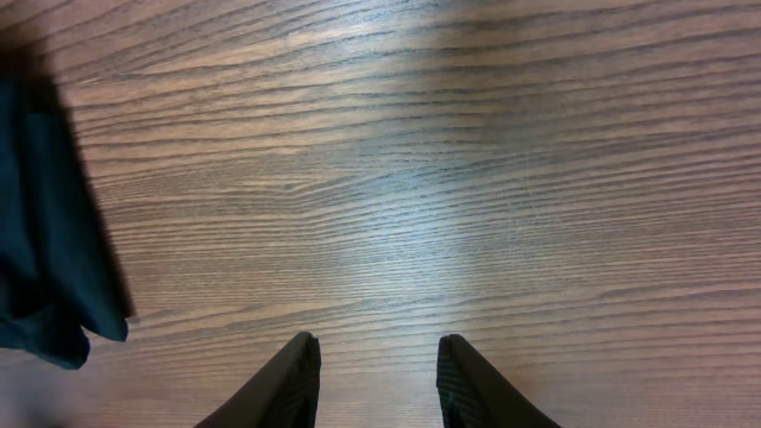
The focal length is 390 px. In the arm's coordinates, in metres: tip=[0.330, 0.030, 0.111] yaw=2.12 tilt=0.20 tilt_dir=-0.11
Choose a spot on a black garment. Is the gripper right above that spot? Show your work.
Black garment: at (62, 295)
Where the gripper would land: (407, 152)
Gap right in the image ≈ -0.236 m
Gap up in the image ≈ -0.117 m
Image right, in the arm's axes = (cos(yaw), sin(yaw)) = (cos(2.12), sin(2.12)) = (-0.522, 0.853)
Image up, in the arm's axes = (-sin(yaw), cos(yaw)) = (-0.853, -0.522)
Move = gap right · image right + gap up · image up = -0.236 · (-0.522, 0.853) + (-0.117) · (-0.853, -0.522) = (0.223, -0.140) m
New position = tip + move = (0.330, 0.030) + (0.223, -0.140) = (0.553, -0.110) m
Length of the move = √(0.223² + (-0.140)²) = 0.263 m
Lined up (within 0.02 m)? 0.263 ≥ 0.02, so no
